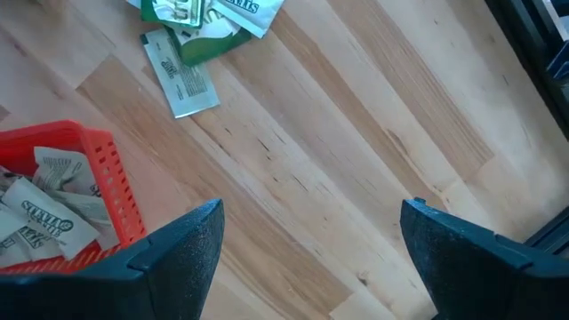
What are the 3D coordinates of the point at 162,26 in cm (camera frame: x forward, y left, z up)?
(20.1, 8.9, 9.5)

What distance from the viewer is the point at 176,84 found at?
0.212 m

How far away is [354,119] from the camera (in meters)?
0.235

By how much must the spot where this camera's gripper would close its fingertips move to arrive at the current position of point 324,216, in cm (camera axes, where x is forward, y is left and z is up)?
(14.4, -2.1, -3.0)

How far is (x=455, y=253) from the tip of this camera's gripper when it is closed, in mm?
48

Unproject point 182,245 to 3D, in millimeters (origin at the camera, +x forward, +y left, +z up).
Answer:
(73, 27, -22)

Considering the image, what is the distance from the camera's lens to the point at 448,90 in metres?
0.238

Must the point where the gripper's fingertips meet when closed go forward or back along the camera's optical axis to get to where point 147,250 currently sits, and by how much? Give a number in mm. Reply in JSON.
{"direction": "back", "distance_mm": 43}

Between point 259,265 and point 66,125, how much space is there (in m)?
0.179

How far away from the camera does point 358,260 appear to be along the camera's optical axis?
0.269 m

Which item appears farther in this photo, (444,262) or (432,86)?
(432,86)

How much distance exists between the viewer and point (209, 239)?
8.9 centimetres

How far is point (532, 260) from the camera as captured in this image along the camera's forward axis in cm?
6.1

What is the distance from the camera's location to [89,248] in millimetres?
224

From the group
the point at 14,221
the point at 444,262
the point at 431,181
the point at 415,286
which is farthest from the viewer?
the point at 415,286

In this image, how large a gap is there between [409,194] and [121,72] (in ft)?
0.832

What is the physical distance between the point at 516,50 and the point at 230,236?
285 mm

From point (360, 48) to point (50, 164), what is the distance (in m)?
0.235

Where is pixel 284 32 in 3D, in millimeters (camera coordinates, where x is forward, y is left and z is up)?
(213, 3, 95)

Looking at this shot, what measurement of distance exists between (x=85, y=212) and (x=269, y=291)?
0.541 feet

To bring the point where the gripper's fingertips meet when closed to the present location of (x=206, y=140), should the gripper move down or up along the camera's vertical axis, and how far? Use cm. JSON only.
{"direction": "up", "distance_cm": 3.5}

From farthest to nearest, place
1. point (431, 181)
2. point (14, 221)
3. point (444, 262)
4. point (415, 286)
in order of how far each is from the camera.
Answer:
1. point (415, 286)
2. point (431, 181)
3. point (14, 221)
4. point (444, 262)

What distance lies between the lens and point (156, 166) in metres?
0.225

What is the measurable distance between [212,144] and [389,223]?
17.3 cm

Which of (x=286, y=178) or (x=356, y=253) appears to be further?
(x=356, y=253)

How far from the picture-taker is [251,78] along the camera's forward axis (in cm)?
21.8

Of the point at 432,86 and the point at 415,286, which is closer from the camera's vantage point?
the point at 432,86
